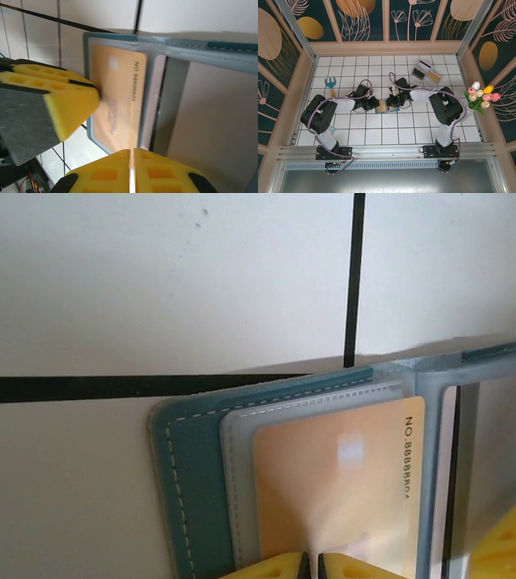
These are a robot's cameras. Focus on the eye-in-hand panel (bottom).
**So if I just push forward from here, do I pass within 0.01 m of the yellow-orange credit card located at column 338, row 477? Return a boolean.**
false

**Relative to the gripper, is the card holder located at column 192, row 486 on the left? Return a boolean.**
true

**What's the approach-axis offset to the yellow-orange credit card located at column 338, row 477 from the fingertips? A rough figure will do.**
0.01 m along the approach axis.

